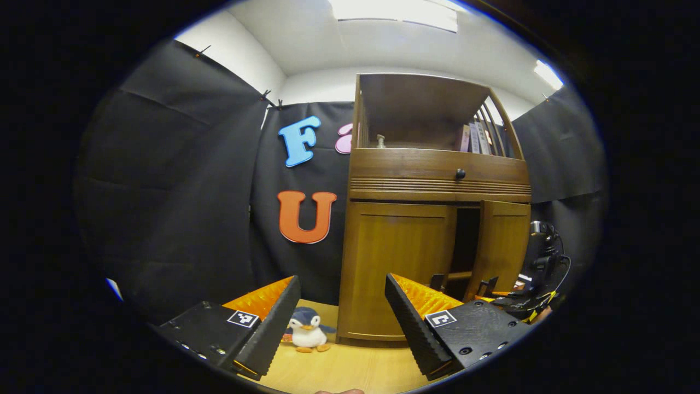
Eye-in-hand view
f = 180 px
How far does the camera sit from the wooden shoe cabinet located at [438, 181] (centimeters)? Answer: About 36.2cm from the camera.
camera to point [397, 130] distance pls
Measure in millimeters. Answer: About 819mm.
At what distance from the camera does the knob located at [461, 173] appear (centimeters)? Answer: The depth is 34.3cm.
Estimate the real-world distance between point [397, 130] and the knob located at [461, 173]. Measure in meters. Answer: About 0.580m, straight-line.
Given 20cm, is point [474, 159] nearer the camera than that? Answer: No
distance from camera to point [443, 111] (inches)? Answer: That's 25.0in.
